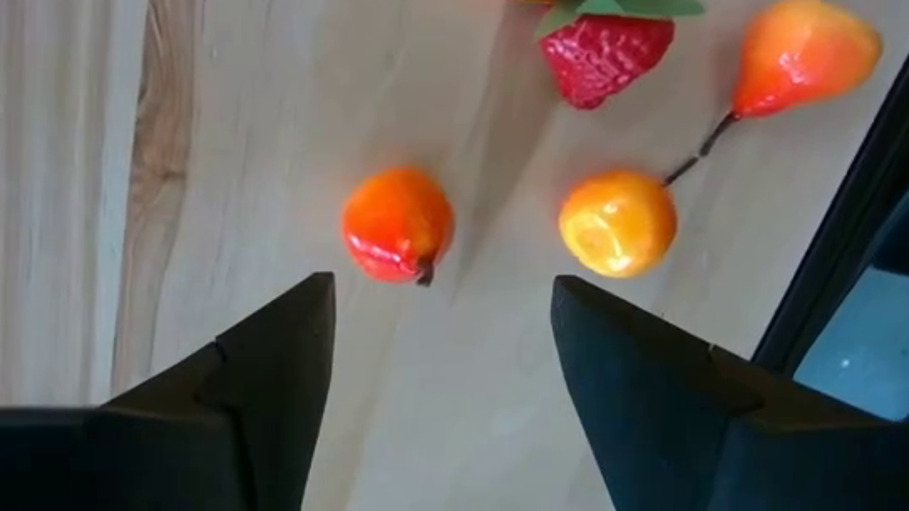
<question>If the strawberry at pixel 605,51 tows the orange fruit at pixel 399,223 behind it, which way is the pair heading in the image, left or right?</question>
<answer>right</answer>
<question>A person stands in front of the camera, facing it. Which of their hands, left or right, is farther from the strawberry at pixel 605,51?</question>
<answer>right</answer>
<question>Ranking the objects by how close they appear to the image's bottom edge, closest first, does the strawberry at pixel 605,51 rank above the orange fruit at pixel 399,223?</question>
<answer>no</answer>
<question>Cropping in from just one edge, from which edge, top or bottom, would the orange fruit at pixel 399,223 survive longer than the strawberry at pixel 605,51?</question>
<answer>top</answer>
